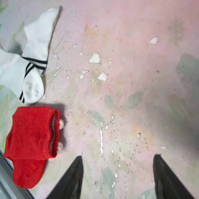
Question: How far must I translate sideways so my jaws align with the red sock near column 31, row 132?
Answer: left 14.7 centimetres

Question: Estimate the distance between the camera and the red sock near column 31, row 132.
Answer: approximately 23.6 centimetres

